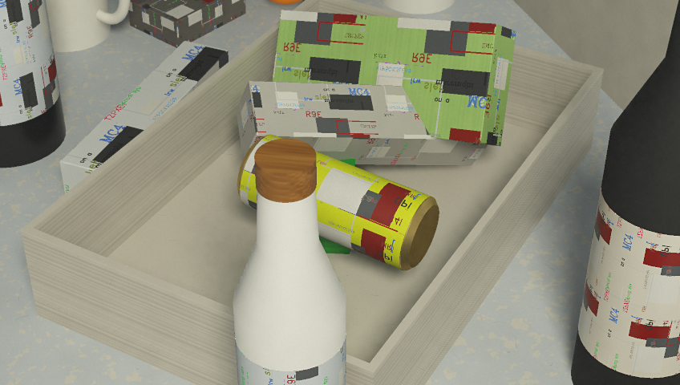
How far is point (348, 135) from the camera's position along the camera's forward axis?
89.1 centimetres

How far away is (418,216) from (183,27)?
0.411 m

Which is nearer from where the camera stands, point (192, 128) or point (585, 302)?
point (585, 302)

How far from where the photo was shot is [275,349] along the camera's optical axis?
2.057 feet

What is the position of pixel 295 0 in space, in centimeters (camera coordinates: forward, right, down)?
(117.5, -4.3, -18.5)

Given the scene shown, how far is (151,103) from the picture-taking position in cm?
98.1

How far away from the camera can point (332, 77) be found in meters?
0.961

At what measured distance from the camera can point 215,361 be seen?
76.2cm

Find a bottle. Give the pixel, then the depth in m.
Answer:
[289,280], 0.612 m

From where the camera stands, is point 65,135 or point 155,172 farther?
point 65,135

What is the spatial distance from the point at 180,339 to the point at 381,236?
0.146 meters

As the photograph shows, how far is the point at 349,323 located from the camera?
2.715 feet

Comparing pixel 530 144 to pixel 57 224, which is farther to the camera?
pixel 530 144

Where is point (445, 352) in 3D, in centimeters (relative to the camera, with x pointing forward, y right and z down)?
(80.6, 7.0, 10.6)

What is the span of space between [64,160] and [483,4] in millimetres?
471

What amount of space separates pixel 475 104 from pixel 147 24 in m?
0.380

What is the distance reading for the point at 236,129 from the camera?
3.260 ft

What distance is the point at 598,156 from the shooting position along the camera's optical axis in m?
0.990
